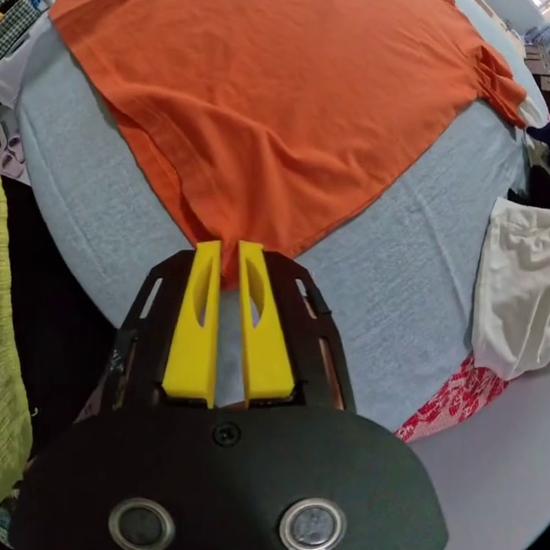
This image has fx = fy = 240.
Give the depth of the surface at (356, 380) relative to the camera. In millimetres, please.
I'd say 289 mm.

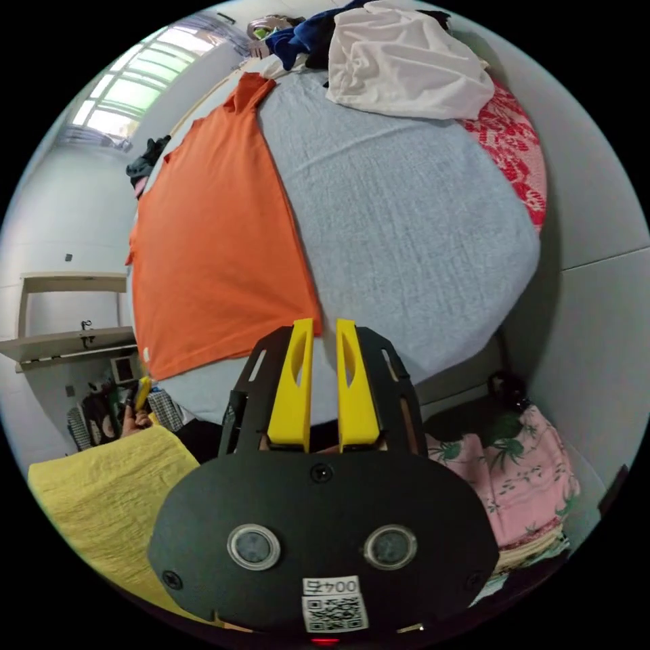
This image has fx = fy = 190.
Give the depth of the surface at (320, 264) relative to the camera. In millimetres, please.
I'd say 248 mm.

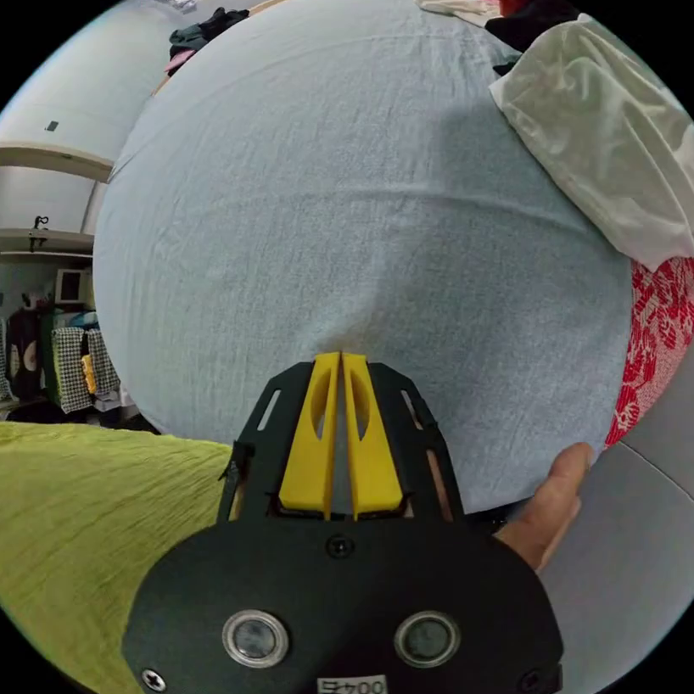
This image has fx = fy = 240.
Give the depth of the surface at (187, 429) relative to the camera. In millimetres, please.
I'd say 333 mm.

